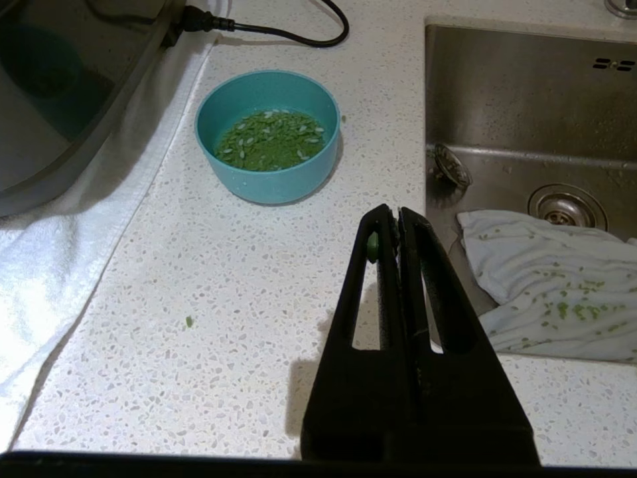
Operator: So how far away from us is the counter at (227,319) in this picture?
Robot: About 28.9 centimeters.
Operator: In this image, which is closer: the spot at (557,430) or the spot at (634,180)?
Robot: The spot at (557,430).
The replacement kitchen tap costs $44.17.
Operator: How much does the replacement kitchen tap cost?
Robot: $44.17
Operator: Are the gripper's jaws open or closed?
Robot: Closed, or nearly so
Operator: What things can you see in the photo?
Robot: There is a bowl with green bits in it, a sink, white cloths, a power cord, a black gripper and a dark rounded object on a speckled counter.
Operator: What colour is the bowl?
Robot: The bowl is teal.
